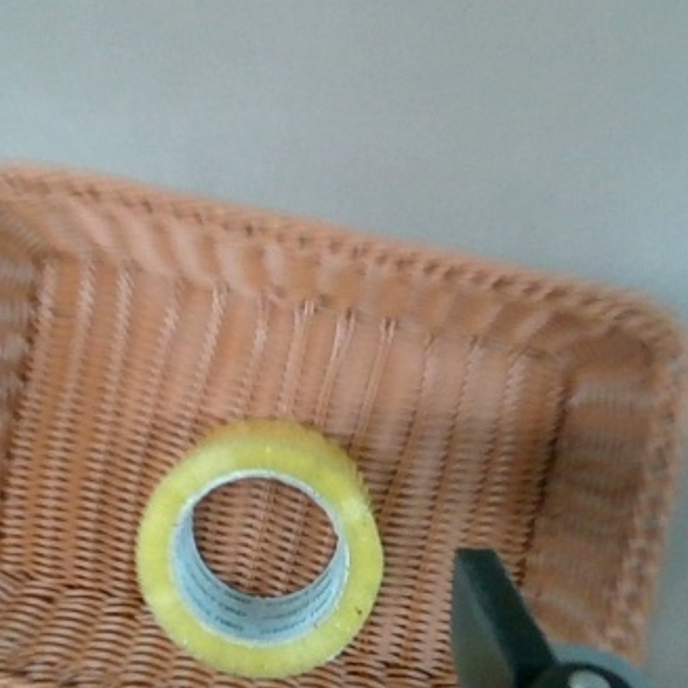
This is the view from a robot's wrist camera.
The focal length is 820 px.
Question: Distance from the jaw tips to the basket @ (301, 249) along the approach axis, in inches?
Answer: Still 8.2 inches.

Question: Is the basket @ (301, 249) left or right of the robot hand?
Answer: Right!

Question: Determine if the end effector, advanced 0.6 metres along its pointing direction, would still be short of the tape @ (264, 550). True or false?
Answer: False

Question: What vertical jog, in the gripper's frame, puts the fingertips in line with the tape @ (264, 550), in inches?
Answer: Move 4.0 inches down.

